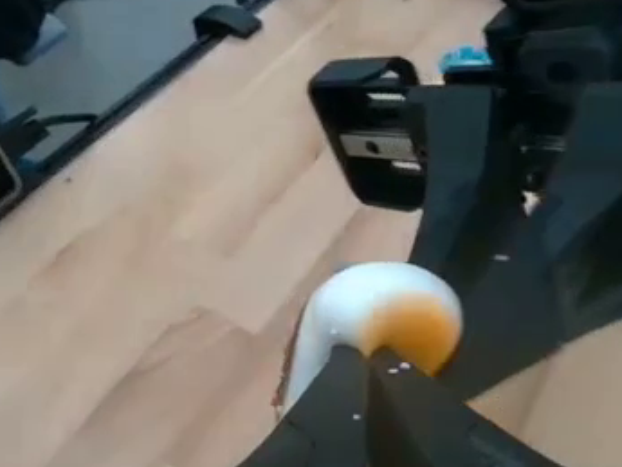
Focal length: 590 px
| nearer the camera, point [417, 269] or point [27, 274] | Point [417, 269]. |
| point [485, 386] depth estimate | 12.3 cm. |
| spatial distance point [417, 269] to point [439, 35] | 41.7 cm. |
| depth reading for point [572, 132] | 13.2 cm. |
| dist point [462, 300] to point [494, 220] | 2.6 cm. |
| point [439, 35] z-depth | 49.0 cm. |
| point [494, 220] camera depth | 14.9 cm. |
